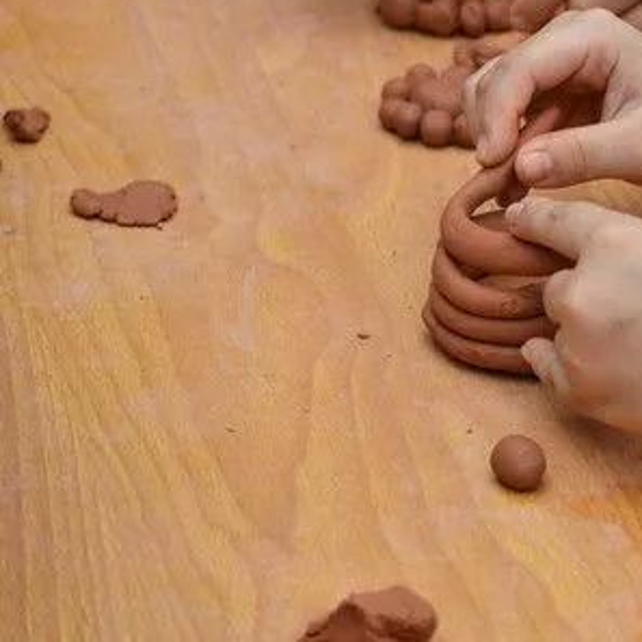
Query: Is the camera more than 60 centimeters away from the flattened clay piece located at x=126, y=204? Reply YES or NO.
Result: YES.
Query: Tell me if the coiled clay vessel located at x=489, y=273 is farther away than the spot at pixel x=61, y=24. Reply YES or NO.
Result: NO.
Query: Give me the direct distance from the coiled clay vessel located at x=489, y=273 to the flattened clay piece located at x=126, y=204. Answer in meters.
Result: 0.143 meters.
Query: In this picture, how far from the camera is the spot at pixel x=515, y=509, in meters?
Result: 0.928 meters.
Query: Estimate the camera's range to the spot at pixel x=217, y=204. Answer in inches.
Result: 41.7 inches.
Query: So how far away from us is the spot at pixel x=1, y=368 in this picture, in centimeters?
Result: 96.3 centimeters.
